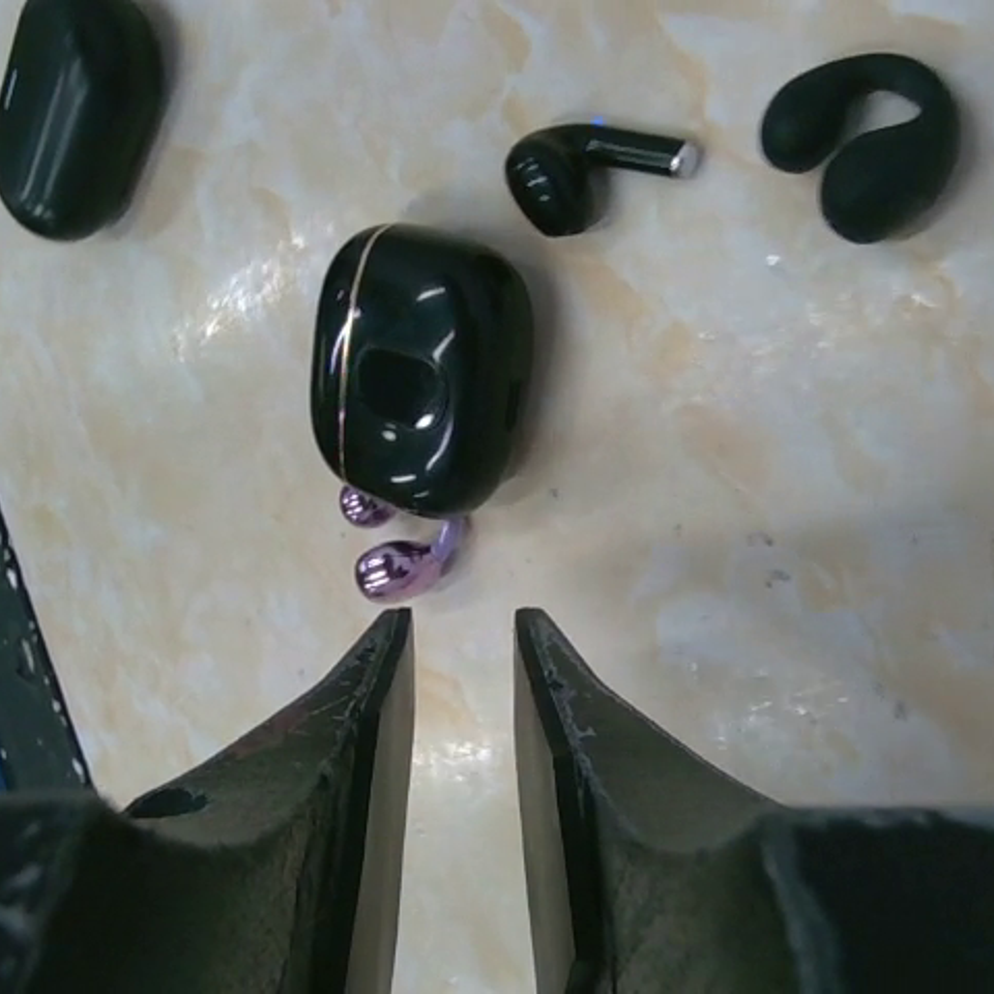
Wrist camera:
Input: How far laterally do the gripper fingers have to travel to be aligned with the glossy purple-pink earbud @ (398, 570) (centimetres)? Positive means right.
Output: -1.4
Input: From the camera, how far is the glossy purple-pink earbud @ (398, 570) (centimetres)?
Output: 18.6
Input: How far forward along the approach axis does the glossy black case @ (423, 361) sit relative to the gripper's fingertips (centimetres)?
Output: 4.1
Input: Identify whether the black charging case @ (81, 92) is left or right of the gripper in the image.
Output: left
